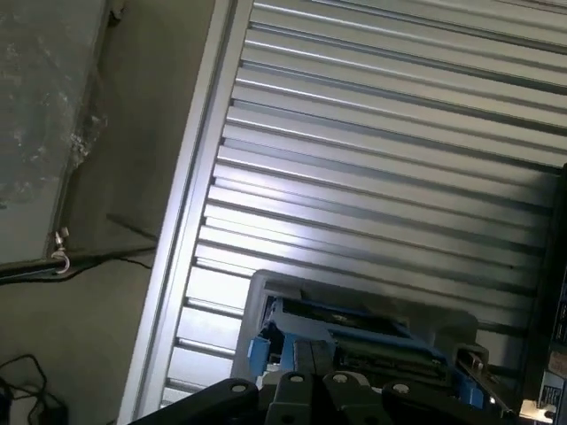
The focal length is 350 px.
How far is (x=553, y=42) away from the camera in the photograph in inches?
13.19

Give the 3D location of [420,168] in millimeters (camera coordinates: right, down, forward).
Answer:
(132, -46, 335)

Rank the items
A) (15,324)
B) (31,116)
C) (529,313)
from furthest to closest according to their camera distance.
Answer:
(15,324) > (31,116) > (529,313)

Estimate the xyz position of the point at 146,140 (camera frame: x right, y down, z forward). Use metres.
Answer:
(-0.471, -0.264, 1.200)

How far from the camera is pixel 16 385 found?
3.816 ft

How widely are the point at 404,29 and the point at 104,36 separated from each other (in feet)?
4.144

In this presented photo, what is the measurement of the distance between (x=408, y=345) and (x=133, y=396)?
0.268 meters

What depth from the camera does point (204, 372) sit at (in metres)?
0.331

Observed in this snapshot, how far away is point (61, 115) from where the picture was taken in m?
1.046

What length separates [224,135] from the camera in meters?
0.343

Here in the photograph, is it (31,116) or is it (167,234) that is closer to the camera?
(167,234)

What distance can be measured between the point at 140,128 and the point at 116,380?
0.856 m

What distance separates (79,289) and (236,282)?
108.1cm

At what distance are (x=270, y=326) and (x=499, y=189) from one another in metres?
0.268

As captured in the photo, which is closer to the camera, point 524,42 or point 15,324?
point 524,42

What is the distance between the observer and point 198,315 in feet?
1.097

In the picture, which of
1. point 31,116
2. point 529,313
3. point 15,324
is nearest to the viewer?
point 529,313

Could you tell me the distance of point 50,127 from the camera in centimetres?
103.9

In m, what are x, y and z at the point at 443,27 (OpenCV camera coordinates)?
(0.158, -0.187, 0.341)

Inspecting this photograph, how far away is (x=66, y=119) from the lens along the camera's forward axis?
1.050m

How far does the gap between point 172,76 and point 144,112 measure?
0.515ft

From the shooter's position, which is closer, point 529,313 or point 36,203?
point 529,313

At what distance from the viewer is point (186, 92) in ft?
3.955
